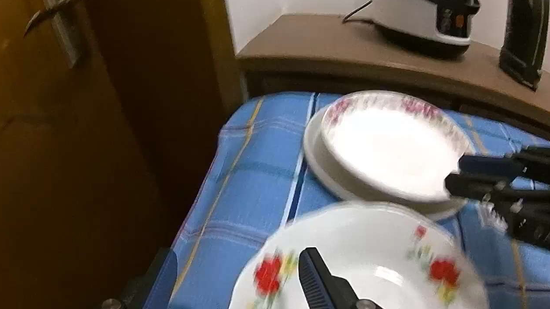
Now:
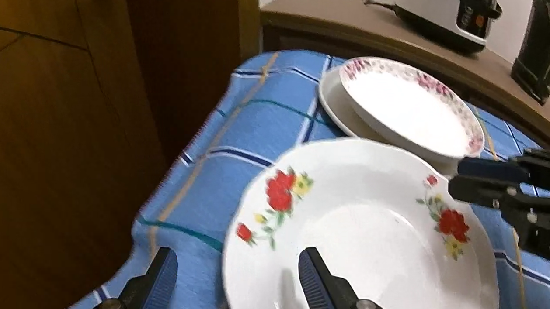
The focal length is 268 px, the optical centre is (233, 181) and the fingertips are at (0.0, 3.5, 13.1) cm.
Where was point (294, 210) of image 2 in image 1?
[285, 288]
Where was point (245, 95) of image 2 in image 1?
[233, 158]
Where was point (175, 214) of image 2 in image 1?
[176, 299]
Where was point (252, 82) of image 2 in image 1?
[239, 141]
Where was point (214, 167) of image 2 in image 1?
[210, 248]
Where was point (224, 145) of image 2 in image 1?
[219, 219]
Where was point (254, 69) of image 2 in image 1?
[240, 123]
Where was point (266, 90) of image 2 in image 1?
[253, 150]
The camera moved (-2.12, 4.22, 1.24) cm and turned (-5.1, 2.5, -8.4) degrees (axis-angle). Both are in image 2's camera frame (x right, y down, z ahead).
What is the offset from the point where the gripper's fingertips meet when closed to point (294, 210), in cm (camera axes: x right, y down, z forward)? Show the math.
Match in image 1: (285, 288)
Lens distortion: too large to triangulate
Depth ≈ 15.5 cm
Right of the camera = (x - centre x) * depth / focal length = (294 - 233) * 15.5 / 268 = 3.5 cm
Down from the camera = (y - centre y) * depth / focal length = (210 - 181) * 15.5 / 268 = 1.7 cm
Offset = (right, down, depth) - fingertips = (3.5, 1.7, 15.5) - (0.0, 3.5, 13.1) = (3.5, -1.8, 2.4) cm
Between the fingers? no
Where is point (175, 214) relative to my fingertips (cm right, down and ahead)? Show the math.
Match in image 1: (176, 299)
Lens distortion: too large to triangulate
Depth ≈ 18.1 cm
Right of the camera = (x - centre x) * depth / focal length = (175 - 233) * 18.1 / 268 = -3.9 cm
Down from the camera = (y - centre y) * depth / focal length = (214 - 181) * 18.1 / 268 = 2.2 cm
Offset = (right, down, depth) - fingertips = (-3.9, 2.2, 18.1) - (0.0, 3.5, 13.1) = (-3.9, -1.3, 5.0) cm
Between the fingers? no
